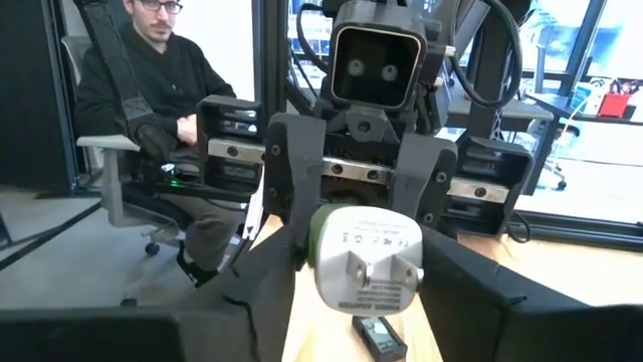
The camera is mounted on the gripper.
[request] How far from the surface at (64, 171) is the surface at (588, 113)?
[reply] 342.9 cm
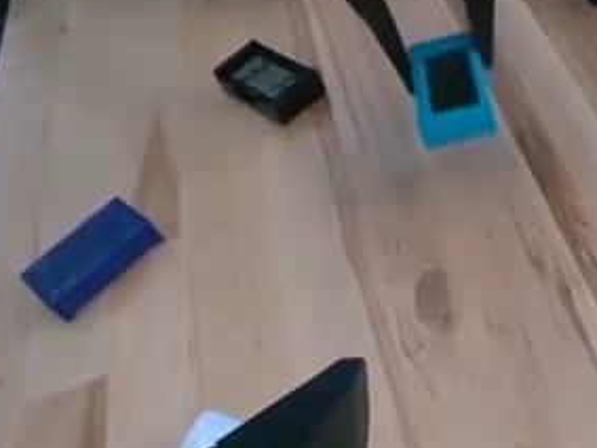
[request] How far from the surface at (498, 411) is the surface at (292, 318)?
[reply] 10.8 cm
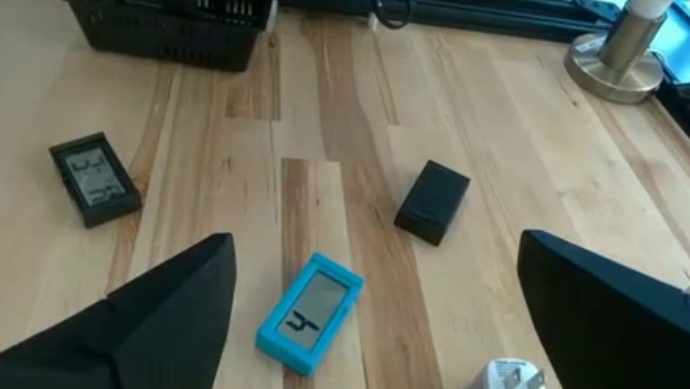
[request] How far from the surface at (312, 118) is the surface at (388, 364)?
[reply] 20.7 cm
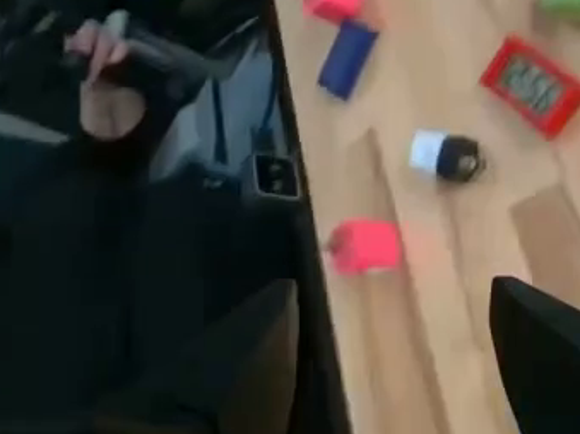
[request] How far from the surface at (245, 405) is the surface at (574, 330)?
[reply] 4.7 cm
